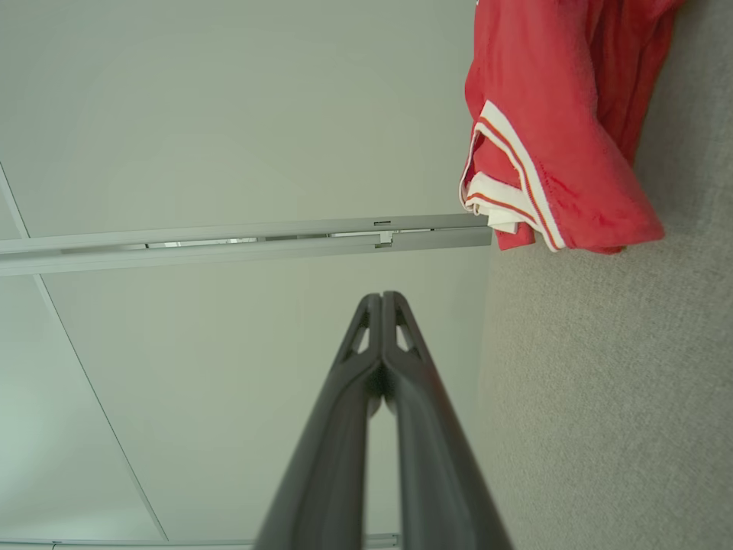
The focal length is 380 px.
<question>How do the garment at column 553, row 131 and the spot at pixel column 579, row 477 compare, which is closer to the camera?
[A] the spot at pixel column 579, row 477
[B] the garment at column 553, row 131</question>
<answer>B</answer>
<question>Please compare the spot at pixel column 614, row 46 and the spot at pixel column 281, row 92 and say which is nearer to the camera.
[A] the spot at pixel column 614, row 46
[B] the spot at pixel column 281, row 92</question>
<answer>A</answer>
<question>Tell me the distance from the viewpoint to the spot at pixel column 402, row 113.
[A] 0.44 m
[B] 0.20 m</question>
<answer>A</answer>
<question>Where along the depth axis is the spot at pixel column 334, row 248, counting from the camera?
[A] 0.99 m
[B] 0.70 m
[C] 0.50 m
[D] 0.35 m</question>
<answer>C</answer>
<question>How far is the garment at column 553, row 131 away from the spot at pixel column 579, row 477?
[A] 0.10 m
[B] 0.20 m</question>
<answer>B</answer>
<question>Estimate the distance from the camera to the spot at pixel column 387, row 222.
[A] 0.93 m
[B] 0.49 m</question>
<answer>B</answer>
